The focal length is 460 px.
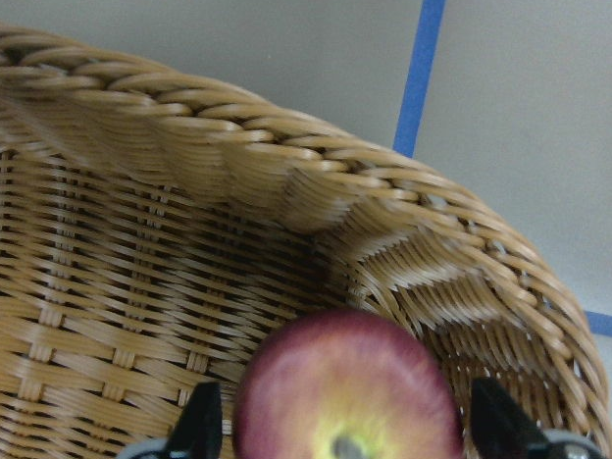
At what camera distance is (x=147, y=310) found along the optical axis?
19.7cm

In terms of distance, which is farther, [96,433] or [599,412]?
[96,433]

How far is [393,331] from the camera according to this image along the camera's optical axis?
0.153 m

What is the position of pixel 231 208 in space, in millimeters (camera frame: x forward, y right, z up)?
(191, -31, 9)

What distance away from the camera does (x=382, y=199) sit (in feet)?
0.457

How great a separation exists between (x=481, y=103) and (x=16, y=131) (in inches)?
7.62

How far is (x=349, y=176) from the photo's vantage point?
137 mm

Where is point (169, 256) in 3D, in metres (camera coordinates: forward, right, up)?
(0.197, -0.059, -0.012)

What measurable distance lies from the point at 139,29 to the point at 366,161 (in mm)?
130

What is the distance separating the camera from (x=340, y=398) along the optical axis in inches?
5.62

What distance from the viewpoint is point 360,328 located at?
0.490ft

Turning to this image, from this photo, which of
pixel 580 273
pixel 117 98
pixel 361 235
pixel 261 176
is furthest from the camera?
pixel 580 273

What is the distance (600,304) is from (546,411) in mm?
92

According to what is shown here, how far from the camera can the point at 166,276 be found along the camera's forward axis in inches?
7.73

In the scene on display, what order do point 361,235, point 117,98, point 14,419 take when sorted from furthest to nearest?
point 14,419 → point 361,235 → point 117,98

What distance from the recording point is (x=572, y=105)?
0.212m

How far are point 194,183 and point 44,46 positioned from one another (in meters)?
0.067

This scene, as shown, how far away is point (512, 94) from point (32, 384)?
24.9 centimetres

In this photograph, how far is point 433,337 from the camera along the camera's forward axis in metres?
0.193

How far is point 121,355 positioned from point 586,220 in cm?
22.2

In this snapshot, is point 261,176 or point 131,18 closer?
point 261,176

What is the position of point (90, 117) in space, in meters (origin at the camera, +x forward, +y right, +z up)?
(0.147, -0.069, 0.036)

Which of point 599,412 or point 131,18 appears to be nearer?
point 599,412
